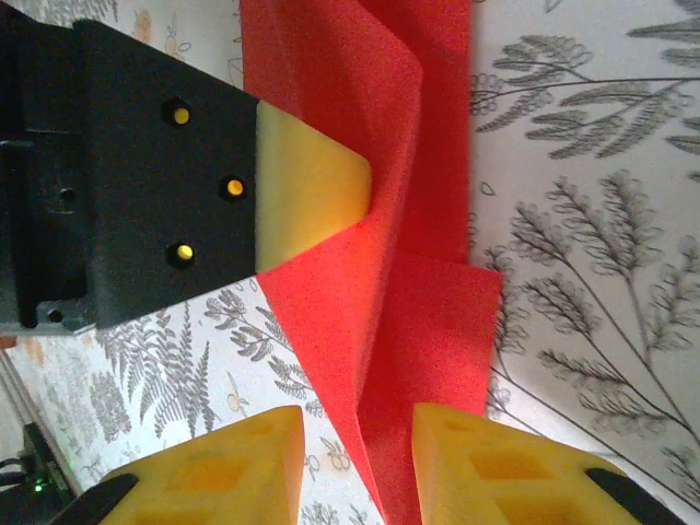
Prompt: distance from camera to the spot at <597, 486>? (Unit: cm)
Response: 5.9

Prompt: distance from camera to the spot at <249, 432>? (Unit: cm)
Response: 7.7

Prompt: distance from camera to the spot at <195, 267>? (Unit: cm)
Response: 8.7

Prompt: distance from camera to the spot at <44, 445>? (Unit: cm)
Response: 43.4

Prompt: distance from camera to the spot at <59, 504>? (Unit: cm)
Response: 39.0

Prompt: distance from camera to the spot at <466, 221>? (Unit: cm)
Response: 10.8

